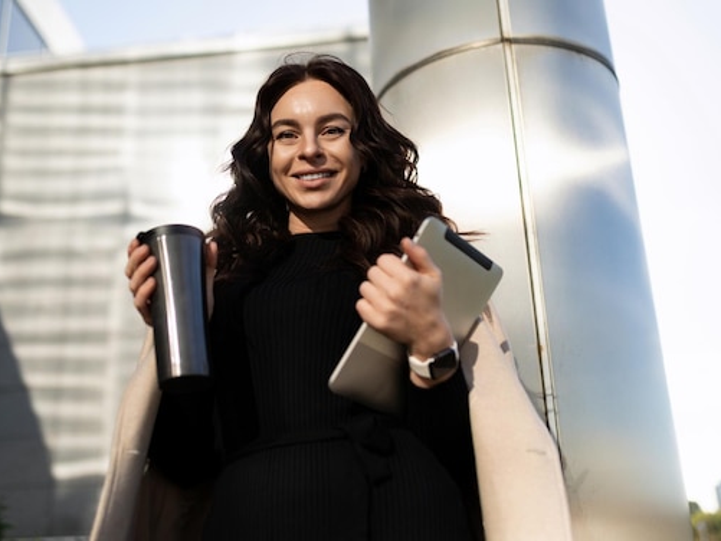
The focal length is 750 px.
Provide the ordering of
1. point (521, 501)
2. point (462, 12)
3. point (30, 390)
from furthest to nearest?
1. point (30, 390)
2. point (462, 12)
3. point (521, 501)

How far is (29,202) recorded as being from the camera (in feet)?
22.8

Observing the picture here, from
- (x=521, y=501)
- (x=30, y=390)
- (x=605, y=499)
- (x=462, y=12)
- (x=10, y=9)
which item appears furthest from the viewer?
(x=10, y=9)

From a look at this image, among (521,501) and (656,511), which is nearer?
(521,501)

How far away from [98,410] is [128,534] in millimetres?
5429

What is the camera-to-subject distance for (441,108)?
9.06 feet

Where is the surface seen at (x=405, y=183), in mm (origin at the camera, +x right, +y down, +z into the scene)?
(104, -205, 1776)

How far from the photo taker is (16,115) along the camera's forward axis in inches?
281

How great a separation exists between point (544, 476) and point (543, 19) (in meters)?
1.99

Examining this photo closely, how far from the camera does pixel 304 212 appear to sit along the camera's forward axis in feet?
5.63

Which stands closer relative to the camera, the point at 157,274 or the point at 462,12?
the point at 157,274

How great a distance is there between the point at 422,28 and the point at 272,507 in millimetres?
2144

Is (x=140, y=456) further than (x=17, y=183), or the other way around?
(x=17, y=183)

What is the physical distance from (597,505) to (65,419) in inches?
208

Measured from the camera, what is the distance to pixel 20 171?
699cm

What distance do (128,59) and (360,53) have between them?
2.22 meters

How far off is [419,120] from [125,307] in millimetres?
4495

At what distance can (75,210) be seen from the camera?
686cm

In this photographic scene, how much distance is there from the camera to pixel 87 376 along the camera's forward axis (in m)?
6.47

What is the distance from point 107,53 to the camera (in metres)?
7.08

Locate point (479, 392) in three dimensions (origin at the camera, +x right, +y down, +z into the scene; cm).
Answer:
(21, 22, 135)

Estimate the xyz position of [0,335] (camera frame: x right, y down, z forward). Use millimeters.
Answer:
(-3246, 591, 6683)

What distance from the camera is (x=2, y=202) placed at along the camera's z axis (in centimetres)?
696
